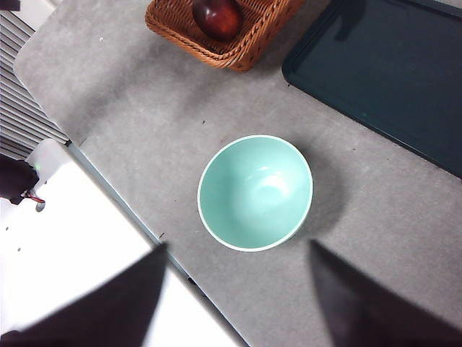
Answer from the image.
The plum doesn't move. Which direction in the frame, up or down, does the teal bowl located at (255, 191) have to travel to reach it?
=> up
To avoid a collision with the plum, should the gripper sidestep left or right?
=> right
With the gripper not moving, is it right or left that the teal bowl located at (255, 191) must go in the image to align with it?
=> left
